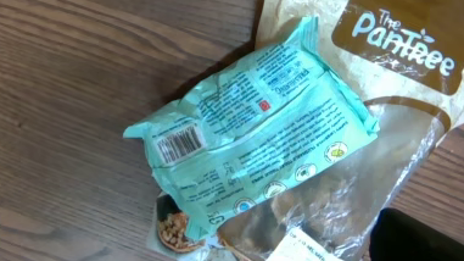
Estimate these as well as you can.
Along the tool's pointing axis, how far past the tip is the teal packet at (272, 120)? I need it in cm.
11.4cm
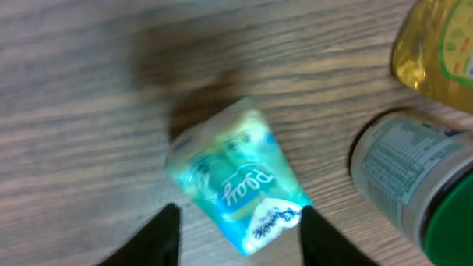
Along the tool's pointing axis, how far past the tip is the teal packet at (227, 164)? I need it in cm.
2.2cm
